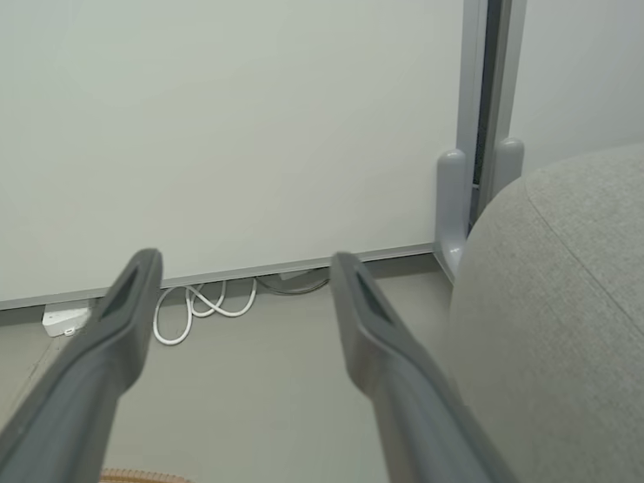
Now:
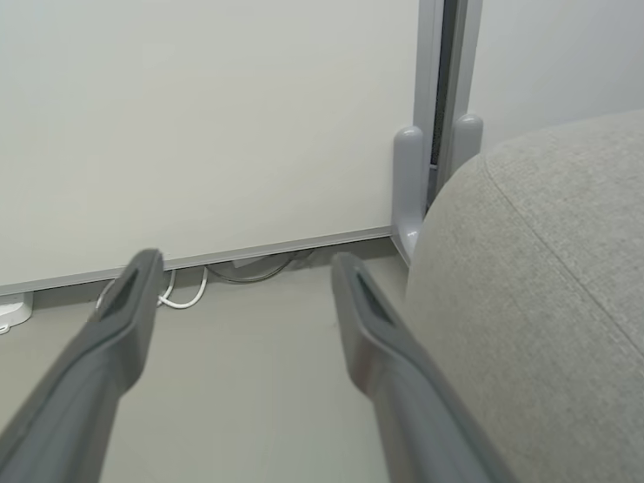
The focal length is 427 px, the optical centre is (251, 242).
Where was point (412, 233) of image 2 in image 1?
[455, 250]
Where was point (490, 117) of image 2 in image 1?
[532, 140]
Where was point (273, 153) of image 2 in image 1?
[322, 174]
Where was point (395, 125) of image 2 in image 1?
[438, 149]
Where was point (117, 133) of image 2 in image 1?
[183, 156]
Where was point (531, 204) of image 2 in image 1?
[565, 225]
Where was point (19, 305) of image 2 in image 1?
[85, 310]
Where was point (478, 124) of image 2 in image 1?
[519, 147]
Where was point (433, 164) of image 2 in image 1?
[475, 183]
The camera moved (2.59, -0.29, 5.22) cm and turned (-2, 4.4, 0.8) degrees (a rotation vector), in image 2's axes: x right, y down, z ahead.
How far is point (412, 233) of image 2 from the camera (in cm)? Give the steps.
In image 1: (455, 250)
Lens distortion: small
With the camera's turn undone = (455, 250) rotated by (2, -4.4, -0.8) degrees = (416, 233)
Shift in x = 416 − 412 = 4 px, too small to triangulate
Estimated depth ≈ 64.4 cm
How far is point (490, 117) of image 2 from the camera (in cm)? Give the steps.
In image 1: (532, 140)
Lens distortion: small
With the camera's turn undone = (532, 140) rotated by (2, -4.4, -0.8) degrees = (488, 126)
Shift in y = 126 − 117 = 9 px, too small to triangulate
Estimated depth ≈ 58.1 cm
